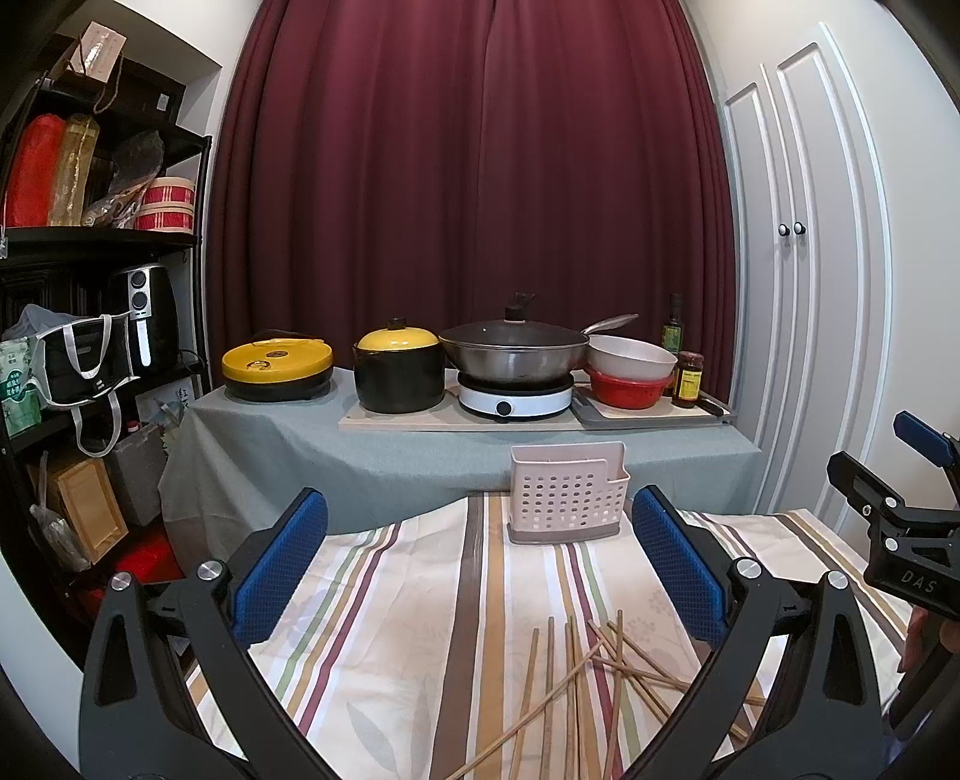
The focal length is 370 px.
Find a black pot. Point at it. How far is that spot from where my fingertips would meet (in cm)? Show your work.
Where the fingertips would meet: at (478, 483), depth ~ 13.1 cm
Black pot: at (398, 364), depth ~ 76.8 cm
Forward = object depth - fingertip depth = 76.8 - 13.1 = 63.7 cm
Right of the fingertips ~ -17.2 cm
Down from the fingertips ~ -8.3 cm
Distance = sqrt(forward**2 + right**2 + down**2) = sqrt(63.7**2 + (-17.2)**2 + (-8.3)**2) = 66.5 cm
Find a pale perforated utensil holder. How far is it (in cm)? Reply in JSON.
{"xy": [568, 491], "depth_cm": 52.6}
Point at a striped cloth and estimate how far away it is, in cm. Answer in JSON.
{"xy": [395, 656], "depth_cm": 33.1}
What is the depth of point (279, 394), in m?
0.745
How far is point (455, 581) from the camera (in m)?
0.466
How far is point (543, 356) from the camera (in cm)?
69.6
